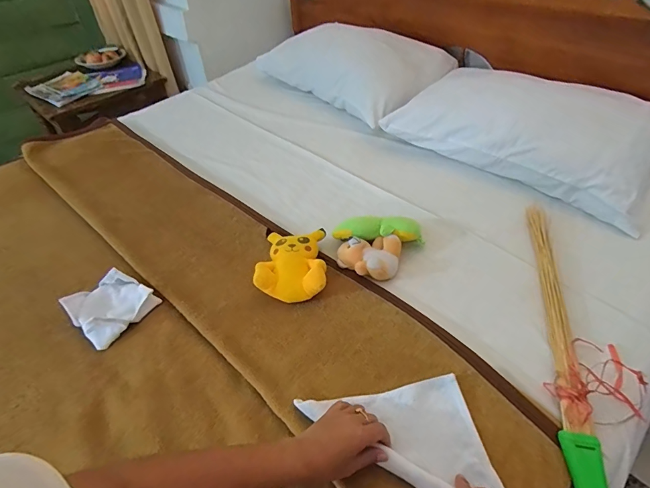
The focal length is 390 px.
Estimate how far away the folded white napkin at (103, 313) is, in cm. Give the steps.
Edges: (89, 341), (152, 289)
Actual size ≈ 15.5 cm
Apparent size = √((152 - 89)² + (341 - 289)²) = 82 px
Distance = focal length × actual size / apparent size = 390 × 15.5 / 82 = 73.7 cm
